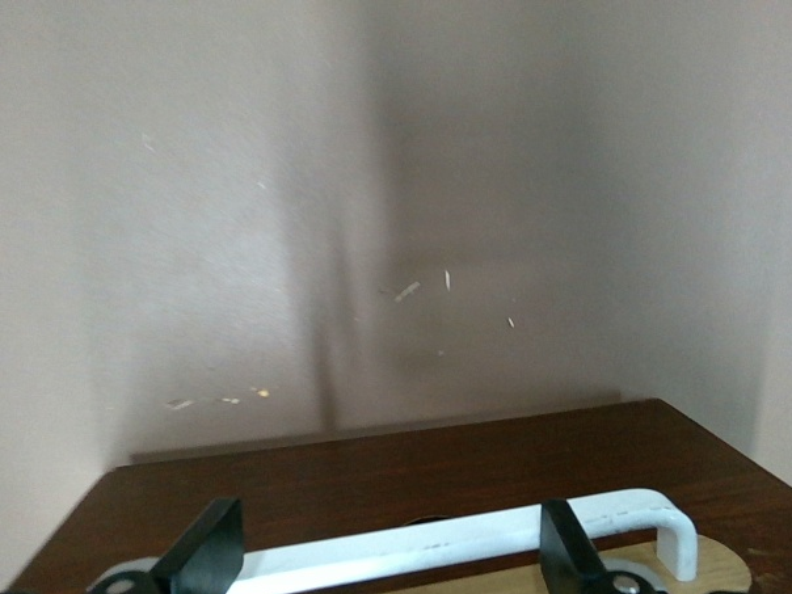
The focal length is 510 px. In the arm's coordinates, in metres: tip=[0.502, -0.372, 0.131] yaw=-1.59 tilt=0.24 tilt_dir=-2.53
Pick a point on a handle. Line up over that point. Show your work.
Handle: pixel (459, 538)
Where the gripper would land: (370, 361)
Gap right in the image ~ 0.022 m
Gap up in the image ~ -0.012 m
Image right, in the arm's axes = (cos(yaw), sin(yaw)) = (cos(-1.59), sin(-1.59)) = (-0.019, -1.000)
Image up, in the arm's axes = (-sin(yaw), cos(yaw)) = (1.000, -0.019)
Move = gap right * image right + gap up * image up = 0.022 * (-0.019, -1.000) + (-0.012) * (1.000, -0.019) = (-0.012, -0.022) m
New position = tip + move = (0.502, -0.372) + (-0.012, -0.022) = (0.490, -0.394) m
Distance to move = sqrt((-0.012)**2 + (-0.022)**2) = 0.025 m
Lined up before moving (within 0.02 m)? 0.025 >= 0.02, so no
